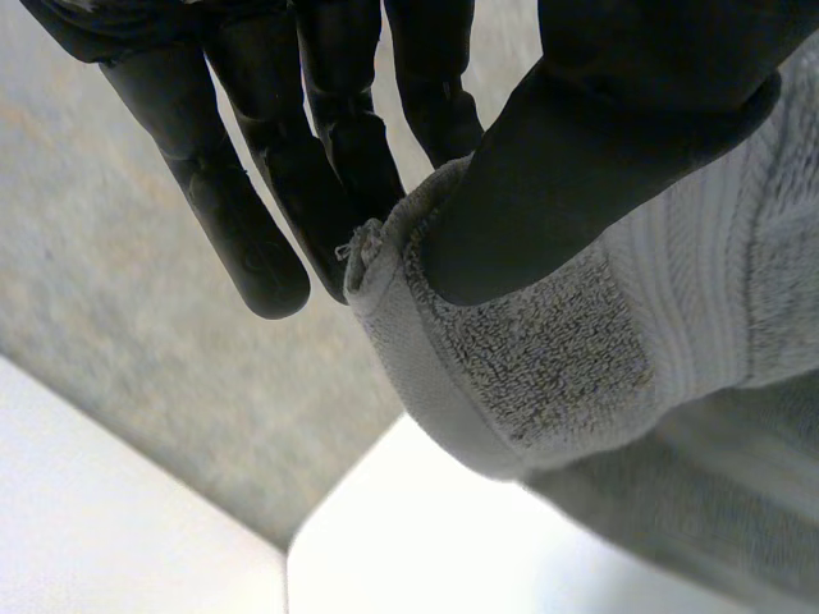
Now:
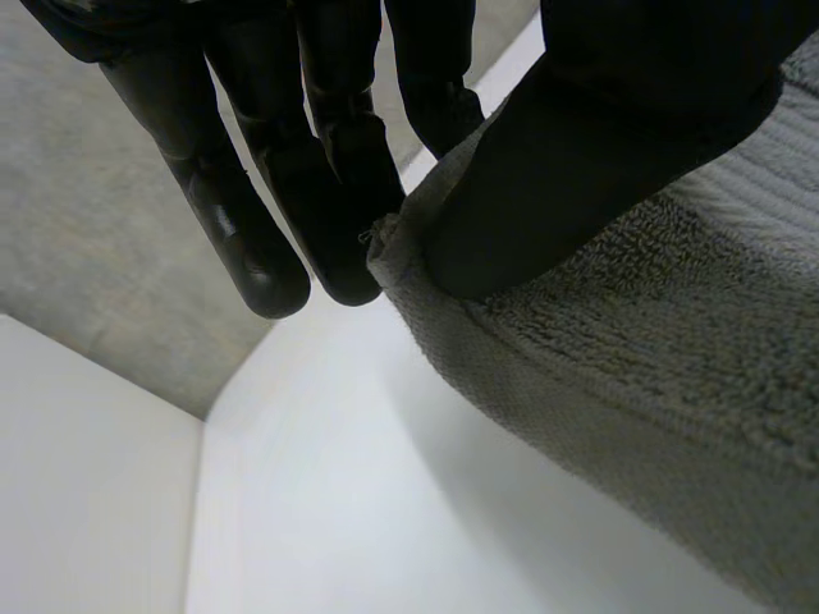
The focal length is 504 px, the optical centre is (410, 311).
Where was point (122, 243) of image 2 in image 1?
[241, 411]
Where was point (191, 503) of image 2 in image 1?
out of view
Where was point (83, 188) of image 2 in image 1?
[221, 372]
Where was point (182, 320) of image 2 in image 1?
[277, 469]
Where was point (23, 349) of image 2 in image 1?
[168, 495]
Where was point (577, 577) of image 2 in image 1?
out of view
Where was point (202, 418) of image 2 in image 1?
[285, 549]
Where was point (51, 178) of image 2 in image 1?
[201, 365]
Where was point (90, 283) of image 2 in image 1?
[214, 440]
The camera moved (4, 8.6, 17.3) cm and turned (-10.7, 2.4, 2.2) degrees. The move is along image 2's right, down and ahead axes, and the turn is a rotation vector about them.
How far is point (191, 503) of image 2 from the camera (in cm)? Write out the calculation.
Same point in image 1: out of view, so can't triangulate
Depth ≈ 43.9 cm
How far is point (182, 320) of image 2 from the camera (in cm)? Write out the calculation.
Same point in image 1: (277, 469)
Lens distortion: small
Without the rotation = (277, 469) rotated by (10.7, -2.4, -2.2) degrees = (264, 377)
Disparity in x = 264 - 182 = 82 px
Pixels from centre = 264 - 410 = -146 px
Depth = (focal length * move right - pixels from centre * move ahead) / disparity = (504 * 4 - (-146) * 17.3) / 82 = (2016 - (-2525.8)) / 82 = 4541.8 / 82 = 55.4 cm
